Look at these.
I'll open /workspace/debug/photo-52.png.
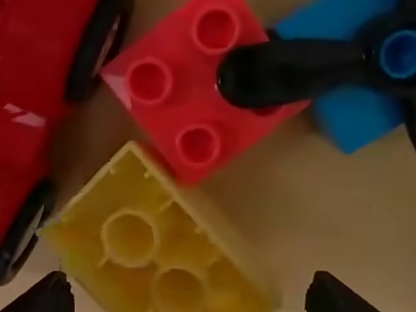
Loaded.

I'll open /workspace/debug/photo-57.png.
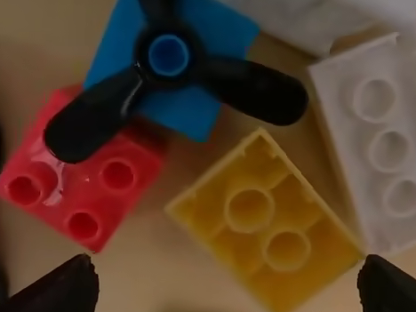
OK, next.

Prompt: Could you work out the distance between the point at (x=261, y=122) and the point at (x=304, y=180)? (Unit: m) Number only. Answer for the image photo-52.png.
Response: 0.036

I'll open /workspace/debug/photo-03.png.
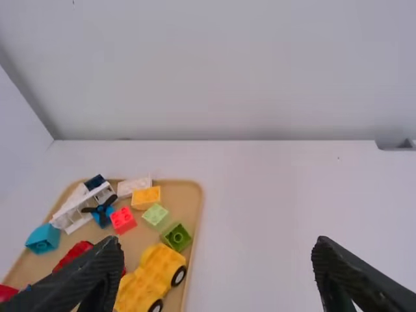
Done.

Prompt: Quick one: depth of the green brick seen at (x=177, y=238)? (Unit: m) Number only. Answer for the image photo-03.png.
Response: 0.378

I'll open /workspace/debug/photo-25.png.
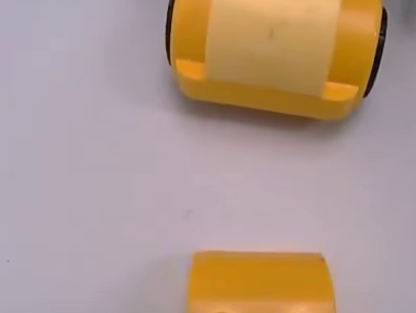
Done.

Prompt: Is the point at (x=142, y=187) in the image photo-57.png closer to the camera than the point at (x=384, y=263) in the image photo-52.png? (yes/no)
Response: Yes

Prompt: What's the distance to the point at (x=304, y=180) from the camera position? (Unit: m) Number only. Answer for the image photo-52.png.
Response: 0.112

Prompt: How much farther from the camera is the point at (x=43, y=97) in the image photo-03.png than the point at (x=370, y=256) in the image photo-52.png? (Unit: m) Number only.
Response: 0.457

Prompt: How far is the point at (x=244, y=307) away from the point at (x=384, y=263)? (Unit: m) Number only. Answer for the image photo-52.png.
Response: 0.055

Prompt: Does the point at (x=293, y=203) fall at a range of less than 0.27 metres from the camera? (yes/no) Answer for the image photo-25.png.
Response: Yes

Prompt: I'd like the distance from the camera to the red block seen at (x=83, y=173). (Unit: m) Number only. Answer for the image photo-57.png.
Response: 0.090

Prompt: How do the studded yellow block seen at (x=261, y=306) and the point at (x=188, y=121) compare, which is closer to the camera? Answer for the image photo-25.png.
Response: studded yellow block seen at (x=261, y=306)

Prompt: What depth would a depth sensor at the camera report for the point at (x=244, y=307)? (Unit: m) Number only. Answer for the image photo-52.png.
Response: 0.088

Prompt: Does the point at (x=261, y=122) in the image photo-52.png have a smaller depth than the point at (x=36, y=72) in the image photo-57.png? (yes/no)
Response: Yes

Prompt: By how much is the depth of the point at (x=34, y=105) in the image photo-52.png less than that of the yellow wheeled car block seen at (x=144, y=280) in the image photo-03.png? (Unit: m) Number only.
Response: 0.243

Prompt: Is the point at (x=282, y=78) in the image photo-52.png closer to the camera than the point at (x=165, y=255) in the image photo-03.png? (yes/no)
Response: Yes

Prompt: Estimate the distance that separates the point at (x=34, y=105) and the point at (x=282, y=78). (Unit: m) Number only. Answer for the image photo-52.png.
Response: 0.050

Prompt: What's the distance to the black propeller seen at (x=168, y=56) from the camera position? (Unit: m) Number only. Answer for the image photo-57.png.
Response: 0.080

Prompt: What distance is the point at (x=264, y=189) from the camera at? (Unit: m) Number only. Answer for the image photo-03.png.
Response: 0.441

